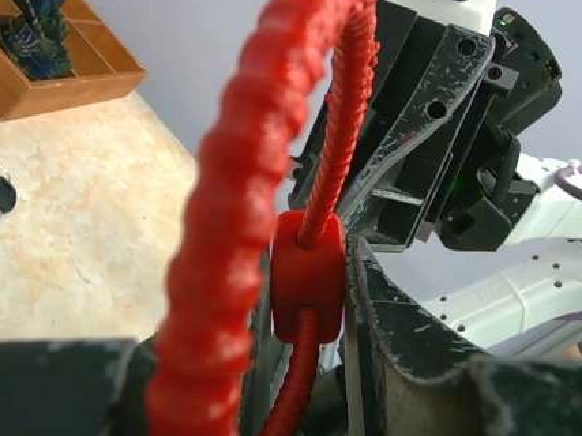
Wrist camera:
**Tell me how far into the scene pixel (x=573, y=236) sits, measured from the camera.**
0.426 m

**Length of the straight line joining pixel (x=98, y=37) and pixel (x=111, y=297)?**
0.395 m

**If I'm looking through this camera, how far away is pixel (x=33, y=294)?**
0.402 m

